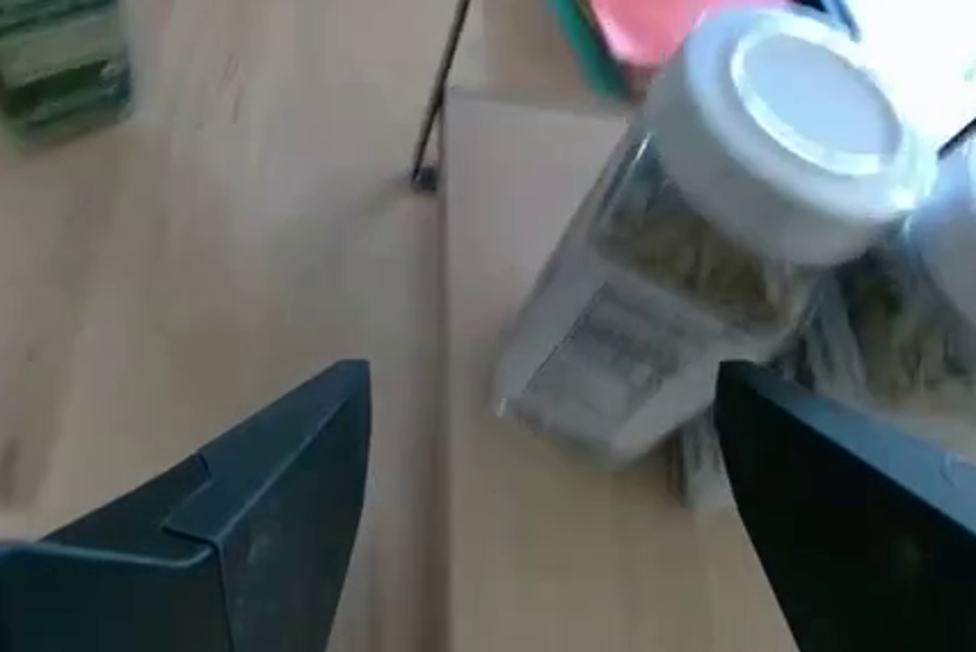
Query: If an object at the centre and the white cap at 796,158 were listed from right to left, would the white cap at 796,158 be listed before or after the centre object?
Result: before
Query: Would lifting the white cap at 796,158 straight up in the picture leave it on the left side of the image?
Result: no
